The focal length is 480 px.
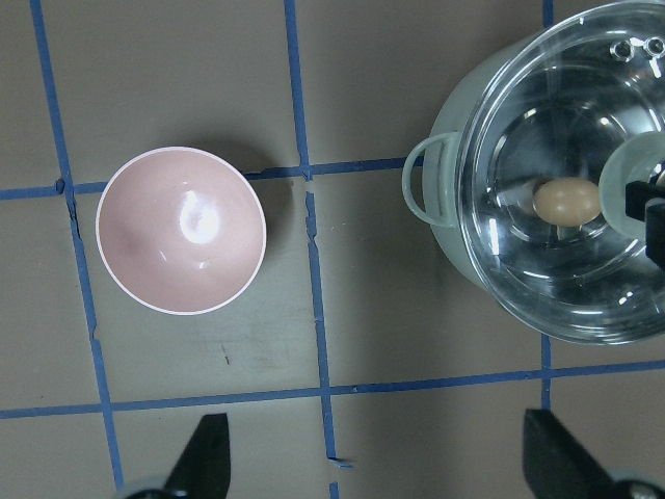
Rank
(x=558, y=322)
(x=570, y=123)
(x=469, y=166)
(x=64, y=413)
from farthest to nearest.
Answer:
(x=64, y=413)
(x=570, y=123)
(x=558, y=322)
(x=469, y=166)

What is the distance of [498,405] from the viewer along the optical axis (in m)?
0.53

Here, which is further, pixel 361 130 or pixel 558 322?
pixel 361 130

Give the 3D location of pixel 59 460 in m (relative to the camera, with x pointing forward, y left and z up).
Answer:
(0.536, 0.308, -0.233)

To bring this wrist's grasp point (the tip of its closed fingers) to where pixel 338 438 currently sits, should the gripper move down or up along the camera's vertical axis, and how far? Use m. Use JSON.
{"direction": "down", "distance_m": 0.149}

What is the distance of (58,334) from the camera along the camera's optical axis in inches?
20.05

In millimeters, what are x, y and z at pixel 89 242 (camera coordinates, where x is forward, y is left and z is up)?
(493, 251, 9)

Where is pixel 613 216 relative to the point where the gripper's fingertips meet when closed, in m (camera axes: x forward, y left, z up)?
(0.153, -0.169, 0.080)

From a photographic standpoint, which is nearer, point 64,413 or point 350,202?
point 350,202

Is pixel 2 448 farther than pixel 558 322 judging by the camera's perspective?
Yes

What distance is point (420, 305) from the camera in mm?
505

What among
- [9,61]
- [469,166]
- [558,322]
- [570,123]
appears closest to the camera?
[469,166]

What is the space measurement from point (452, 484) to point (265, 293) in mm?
303

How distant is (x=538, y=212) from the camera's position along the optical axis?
42.7 cm

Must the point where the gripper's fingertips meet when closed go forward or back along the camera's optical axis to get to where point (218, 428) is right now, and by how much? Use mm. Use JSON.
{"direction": "back", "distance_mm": 25}

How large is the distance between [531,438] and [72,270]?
48.7 cm

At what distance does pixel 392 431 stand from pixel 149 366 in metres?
0.27

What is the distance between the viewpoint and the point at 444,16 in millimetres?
455

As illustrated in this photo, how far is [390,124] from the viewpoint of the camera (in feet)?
1.55

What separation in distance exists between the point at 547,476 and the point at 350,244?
1.221ft

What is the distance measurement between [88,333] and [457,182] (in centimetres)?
40.8

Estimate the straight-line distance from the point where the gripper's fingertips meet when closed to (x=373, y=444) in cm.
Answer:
40.6

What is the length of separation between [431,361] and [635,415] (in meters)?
0.24

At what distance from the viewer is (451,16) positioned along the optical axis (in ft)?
1.49

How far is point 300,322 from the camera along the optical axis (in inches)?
20.01

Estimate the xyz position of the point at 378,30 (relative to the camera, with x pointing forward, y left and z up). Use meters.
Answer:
(0.457, -0.041, 0.209)

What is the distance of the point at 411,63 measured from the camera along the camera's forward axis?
0.46 m
